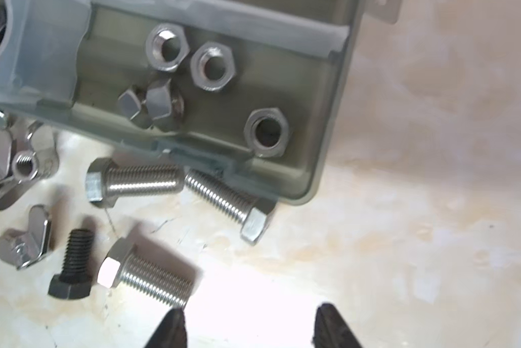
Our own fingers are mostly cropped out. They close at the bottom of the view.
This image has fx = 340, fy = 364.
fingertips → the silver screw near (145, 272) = 11 cm
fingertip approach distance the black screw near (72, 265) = 8 cm
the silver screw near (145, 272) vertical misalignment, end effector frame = Down by 6 cm
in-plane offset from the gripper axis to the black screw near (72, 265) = Left by 11 cm, down by 6 cm
